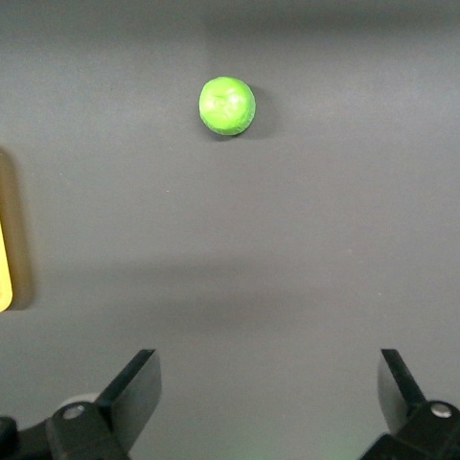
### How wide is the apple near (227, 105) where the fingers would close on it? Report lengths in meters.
0.077 m

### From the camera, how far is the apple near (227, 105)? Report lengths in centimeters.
46.4 cm

